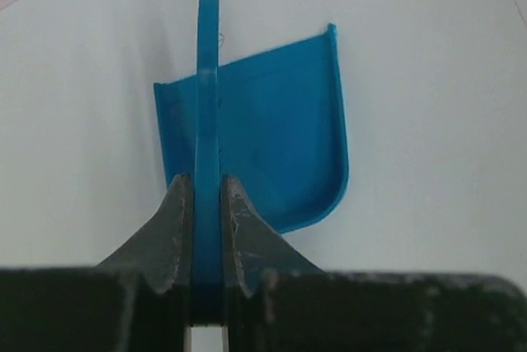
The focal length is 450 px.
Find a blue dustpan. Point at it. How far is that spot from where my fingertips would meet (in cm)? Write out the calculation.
Where the fingertips would meet: at (209, 174), depth ≈ 14.9 cm
Blue dustpan: at (265, 112), depth ≈ 27.9 cm
Ahead = object depth - fingertip depth = 27.9 - 14.9 = 13.0 cm
Right of the fingertips ≈ 3.3 cm
Down from the fingertips ≈ -2.3 cm
Distance = √(ahead² + right² + down²) = √(13.0² + 3.3² + (-2.3)²) = 13.6 cm
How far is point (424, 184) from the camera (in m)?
0.237
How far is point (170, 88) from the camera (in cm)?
31.2
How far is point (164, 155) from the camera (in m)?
0.306
